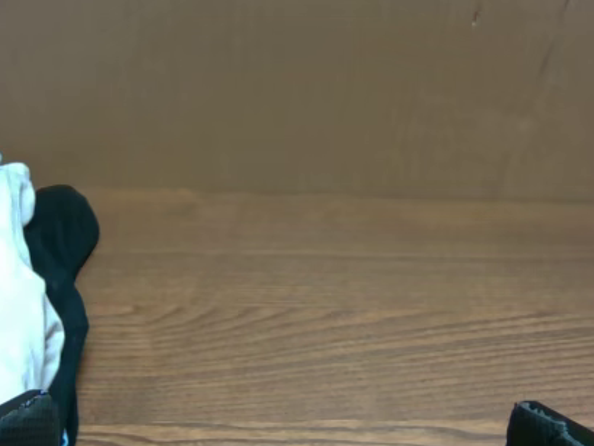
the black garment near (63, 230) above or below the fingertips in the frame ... above
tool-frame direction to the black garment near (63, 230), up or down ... down
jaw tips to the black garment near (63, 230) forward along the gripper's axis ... 34.6 cm
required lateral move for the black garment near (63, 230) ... left
